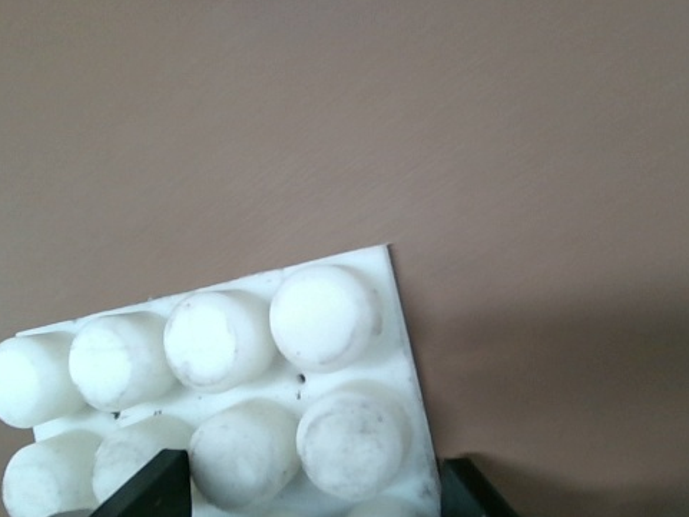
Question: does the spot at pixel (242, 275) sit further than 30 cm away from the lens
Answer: Nope.

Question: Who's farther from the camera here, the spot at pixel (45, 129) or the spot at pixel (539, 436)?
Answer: spot at pixel (45, 129)

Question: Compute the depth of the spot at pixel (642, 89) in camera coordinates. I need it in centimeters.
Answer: 13.9

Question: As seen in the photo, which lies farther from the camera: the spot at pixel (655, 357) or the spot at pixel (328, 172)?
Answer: spot at pixel (328, 172)

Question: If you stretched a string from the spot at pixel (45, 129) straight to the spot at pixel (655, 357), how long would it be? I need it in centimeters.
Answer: 20.3

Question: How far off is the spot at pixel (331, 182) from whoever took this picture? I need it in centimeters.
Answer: 16.2

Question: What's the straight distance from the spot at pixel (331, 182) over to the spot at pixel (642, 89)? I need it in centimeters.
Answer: 8.6

